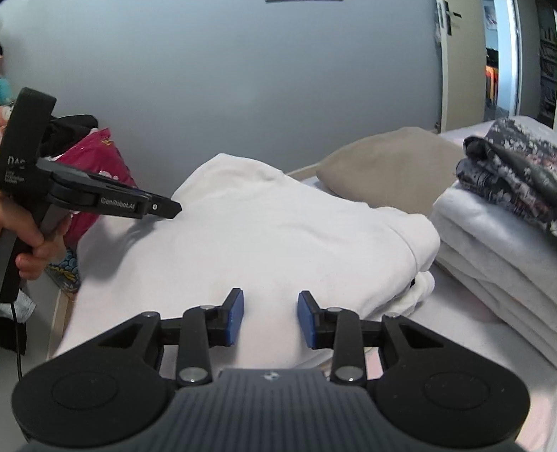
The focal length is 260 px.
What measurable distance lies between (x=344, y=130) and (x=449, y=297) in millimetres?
1294

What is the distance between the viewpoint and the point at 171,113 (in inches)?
41.43

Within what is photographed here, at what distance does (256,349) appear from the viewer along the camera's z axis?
127 millimetres

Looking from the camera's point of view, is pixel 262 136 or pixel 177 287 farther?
pixel 262 136

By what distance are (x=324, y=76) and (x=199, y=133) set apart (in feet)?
2.277

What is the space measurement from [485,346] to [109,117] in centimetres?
137.4

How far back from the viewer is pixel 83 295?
177 mm

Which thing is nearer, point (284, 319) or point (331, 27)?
point (284, 319)

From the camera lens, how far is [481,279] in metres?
0.234

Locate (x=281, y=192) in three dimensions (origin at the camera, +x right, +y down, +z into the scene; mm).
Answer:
(3, -35, 279)

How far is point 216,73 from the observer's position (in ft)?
3.394

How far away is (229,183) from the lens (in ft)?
0.953

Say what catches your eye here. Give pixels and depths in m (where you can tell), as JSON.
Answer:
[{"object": "dark patterned garment", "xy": [515, 173]}, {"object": "magenta bag", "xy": [96, 166]}, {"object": "folded white garment", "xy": [277, 226], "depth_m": 0.206}]

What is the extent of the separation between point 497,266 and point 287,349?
24.1 cm

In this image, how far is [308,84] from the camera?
1.202 m

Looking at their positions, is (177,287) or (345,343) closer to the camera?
(345,343)

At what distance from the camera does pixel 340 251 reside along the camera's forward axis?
196 mm

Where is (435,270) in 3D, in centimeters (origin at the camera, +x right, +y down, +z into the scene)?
(21.4, 5.9, 31.5)
